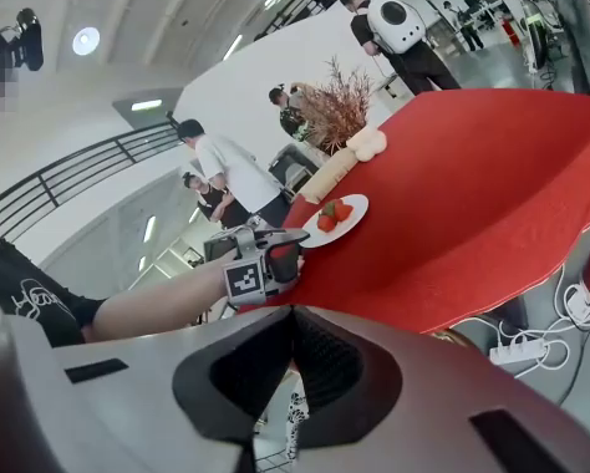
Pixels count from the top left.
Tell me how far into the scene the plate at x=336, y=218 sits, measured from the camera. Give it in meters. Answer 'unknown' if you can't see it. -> 0.32 meters
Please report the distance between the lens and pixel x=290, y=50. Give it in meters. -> 2.14 meters
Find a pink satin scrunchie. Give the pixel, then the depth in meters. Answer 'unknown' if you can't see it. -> unknown
